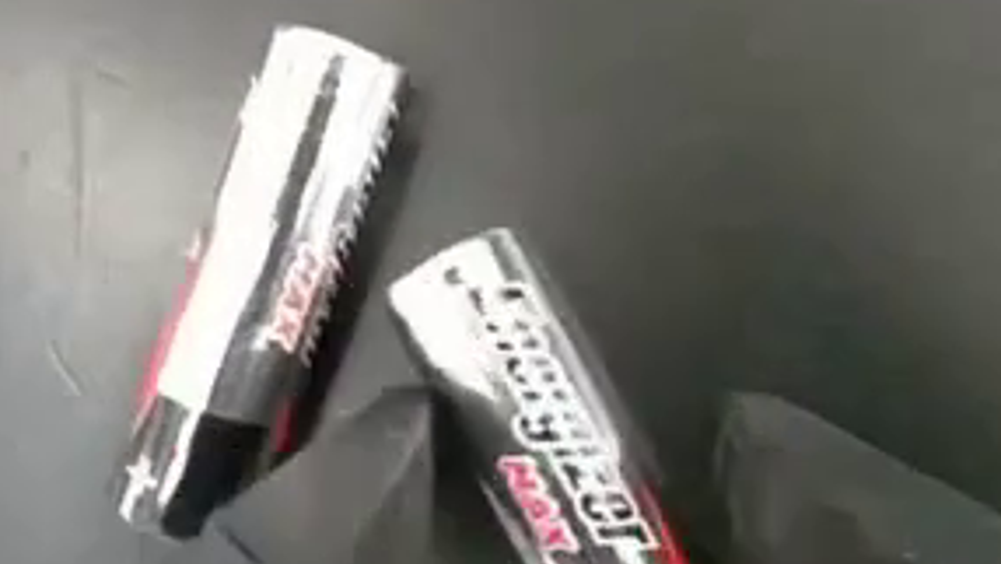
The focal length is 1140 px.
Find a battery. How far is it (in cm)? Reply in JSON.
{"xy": [491, 331], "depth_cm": 10.8}
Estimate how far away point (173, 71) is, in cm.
11.8
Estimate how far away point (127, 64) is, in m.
0.12
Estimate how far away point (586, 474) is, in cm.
10.6
